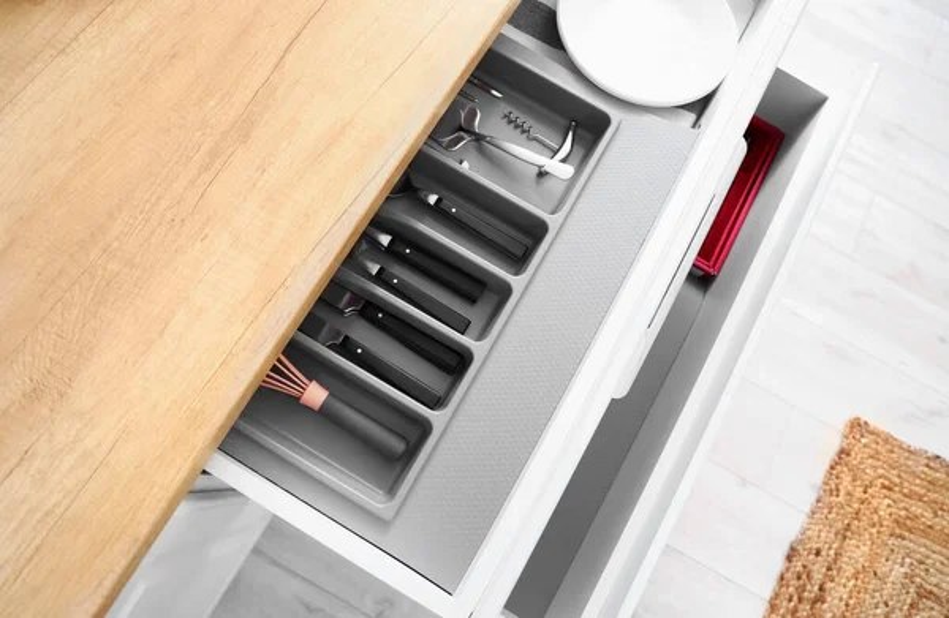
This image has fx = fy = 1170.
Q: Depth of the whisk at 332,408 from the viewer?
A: The depth is 1039 mm.
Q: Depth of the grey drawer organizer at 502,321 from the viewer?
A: The depth is 1057 mm.
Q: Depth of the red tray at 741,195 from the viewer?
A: The depth is 1434 mm.
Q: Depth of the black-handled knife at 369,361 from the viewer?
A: The depth is 1078 mm.
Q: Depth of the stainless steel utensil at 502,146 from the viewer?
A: The depth is 1151 mm.
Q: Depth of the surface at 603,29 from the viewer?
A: The depth is 1198 mm.
